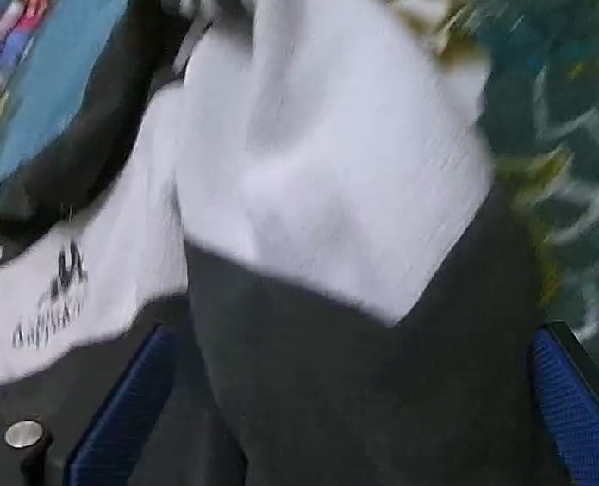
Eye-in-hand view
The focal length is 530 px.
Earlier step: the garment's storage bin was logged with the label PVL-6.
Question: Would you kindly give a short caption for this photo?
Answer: Gripper over a black and white garment

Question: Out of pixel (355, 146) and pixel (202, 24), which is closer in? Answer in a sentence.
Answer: Out of pixel (355, 146) and pixel (202, 24), closest to the camera is pixel (355, 146).

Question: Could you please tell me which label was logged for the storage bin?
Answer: PVL-6

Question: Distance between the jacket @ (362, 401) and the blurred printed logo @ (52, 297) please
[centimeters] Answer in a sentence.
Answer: The segment joining the jacket @ (362, 401) and the blurred printed logo @ (52, 297) has a length of 29.8 centimeters.

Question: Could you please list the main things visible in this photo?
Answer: Black and white garment, patterned green fabric, blue gripper fingers

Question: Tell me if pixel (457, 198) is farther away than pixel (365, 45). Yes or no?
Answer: no

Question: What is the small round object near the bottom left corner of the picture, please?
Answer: A silver-coloured metal button or snap

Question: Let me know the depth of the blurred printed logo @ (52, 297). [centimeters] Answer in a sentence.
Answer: Looking through the camera, the blurred printed logo @ (52, 297) is about 35.1 centimeters away.

